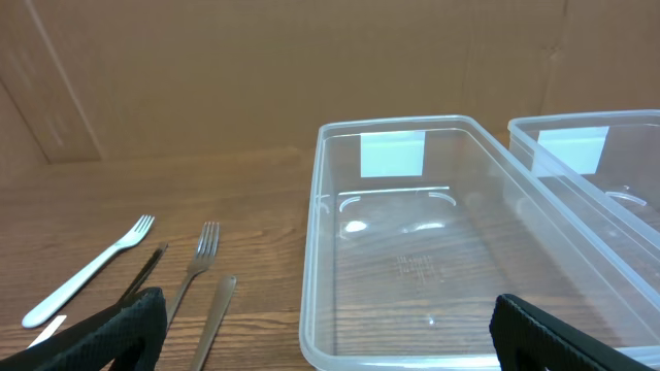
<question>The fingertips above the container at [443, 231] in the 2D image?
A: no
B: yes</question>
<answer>A</answer>
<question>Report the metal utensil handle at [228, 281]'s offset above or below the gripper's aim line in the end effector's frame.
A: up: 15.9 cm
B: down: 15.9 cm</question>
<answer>B</answer>
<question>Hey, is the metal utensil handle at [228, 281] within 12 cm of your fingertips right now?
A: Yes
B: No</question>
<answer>B</answer>
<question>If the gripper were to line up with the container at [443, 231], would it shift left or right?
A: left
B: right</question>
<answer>B</answer>
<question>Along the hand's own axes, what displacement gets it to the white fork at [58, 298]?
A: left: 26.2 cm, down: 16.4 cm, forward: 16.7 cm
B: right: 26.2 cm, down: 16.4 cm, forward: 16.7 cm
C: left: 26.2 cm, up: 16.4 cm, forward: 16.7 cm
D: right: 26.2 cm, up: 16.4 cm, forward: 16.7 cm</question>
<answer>A</answer>
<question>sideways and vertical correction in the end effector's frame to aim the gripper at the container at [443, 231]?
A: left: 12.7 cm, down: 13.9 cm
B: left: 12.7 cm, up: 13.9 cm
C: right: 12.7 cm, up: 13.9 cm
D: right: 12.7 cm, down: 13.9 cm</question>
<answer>D</answer>
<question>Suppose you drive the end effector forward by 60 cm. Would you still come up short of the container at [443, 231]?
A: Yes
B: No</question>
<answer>B</answer>
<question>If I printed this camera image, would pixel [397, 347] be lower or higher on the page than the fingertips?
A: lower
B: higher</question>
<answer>A</answer>
